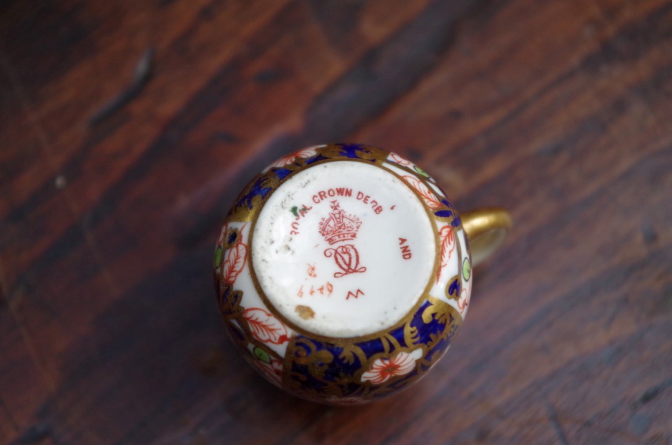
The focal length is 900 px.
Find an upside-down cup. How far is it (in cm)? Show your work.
Position in the image: (347, 271)
Endpoints: (222, 315), (508, 216)
Size in pixels = √((508 - 222)² + (315 - 216)²) = 303 px
True size ≈ 5.6 cm
Distance from the camera = focal length · true size / size in pixels = 900 · 5.6 / 303 = 16.6 cm
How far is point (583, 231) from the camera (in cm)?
21.4
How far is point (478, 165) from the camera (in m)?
0.22
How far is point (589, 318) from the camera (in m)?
0.21
